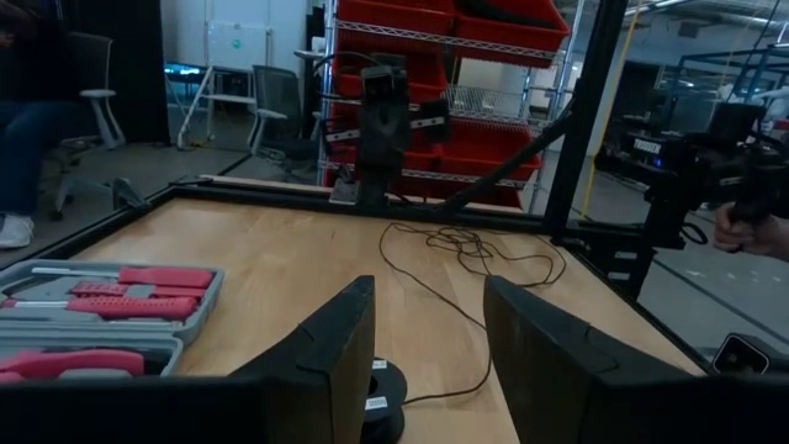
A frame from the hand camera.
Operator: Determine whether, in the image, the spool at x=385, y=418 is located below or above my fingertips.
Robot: Below.
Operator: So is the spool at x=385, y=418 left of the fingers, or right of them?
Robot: Left.
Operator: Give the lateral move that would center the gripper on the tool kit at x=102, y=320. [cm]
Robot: Left 27.7 cm.
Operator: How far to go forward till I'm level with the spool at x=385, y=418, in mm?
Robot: 115 mm.
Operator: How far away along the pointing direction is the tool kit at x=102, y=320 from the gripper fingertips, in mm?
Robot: 209 mm.
